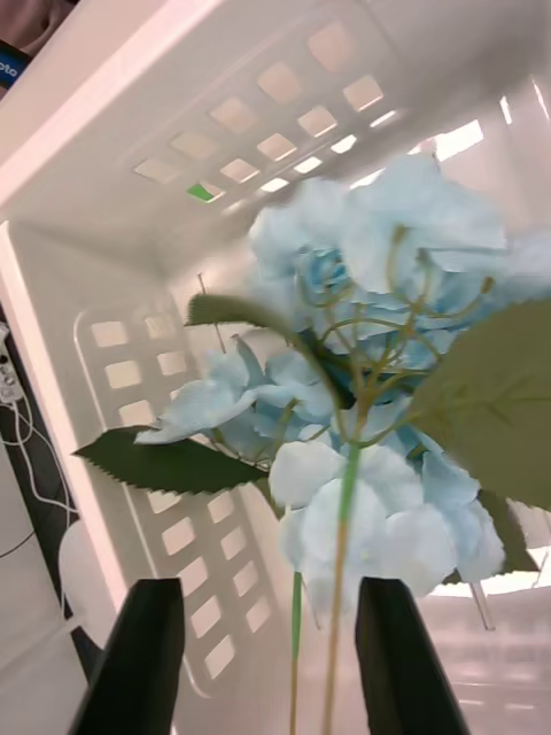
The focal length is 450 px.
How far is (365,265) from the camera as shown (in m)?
0.176

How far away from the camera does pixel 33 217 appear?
0.241 m

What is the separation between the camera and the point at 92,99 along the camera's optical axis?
0.188 metres

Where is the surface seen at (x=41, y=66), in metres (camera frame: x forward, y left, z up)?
(0.359, 0.187, 0.244)

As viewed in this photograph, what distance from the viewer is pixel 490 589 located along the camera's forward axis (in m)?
0.249

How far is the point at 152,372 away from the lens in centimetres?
29.4

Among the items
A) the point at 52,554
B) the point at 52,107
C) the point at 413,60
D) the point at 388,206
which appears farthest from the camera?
the point at 52,554

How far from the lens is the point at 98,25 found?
327 mm

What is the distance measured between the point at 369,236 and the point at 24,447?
425 millimetres

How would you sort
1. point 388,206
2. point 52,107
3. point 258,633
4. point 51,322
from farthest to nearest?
point 52,107 → point 258,633 → point 51,322 → point 388,206

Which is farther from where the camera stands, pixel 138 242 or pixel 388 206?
pixel 138 242

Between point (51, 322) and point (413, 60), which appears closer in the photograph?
point (413, 60)

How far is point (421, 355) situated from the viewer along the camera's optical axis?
0.190 m

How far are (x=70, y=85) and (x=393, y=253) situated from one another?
32.2 cm

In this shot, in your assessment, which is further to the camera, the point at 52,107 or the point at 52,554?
the point at 52,554

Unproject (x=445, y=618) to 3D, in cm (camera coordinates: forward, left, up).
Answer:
(26.2, -10.2, -14.7)

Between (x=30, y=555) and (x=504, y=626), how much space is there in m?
0.450

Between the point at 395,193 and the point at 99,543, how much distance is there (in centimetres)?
22.1

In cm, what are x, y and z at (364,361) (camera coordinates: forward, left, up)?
(19.6, -4.0, 0.3)

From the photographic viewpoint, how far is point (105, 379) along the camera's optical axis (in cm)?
26.2

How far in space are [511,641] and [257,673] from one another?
0.495 feet

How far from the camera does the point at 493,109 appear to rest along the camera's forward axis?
0.217 meters

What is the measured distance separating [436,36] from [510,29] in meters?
0.040
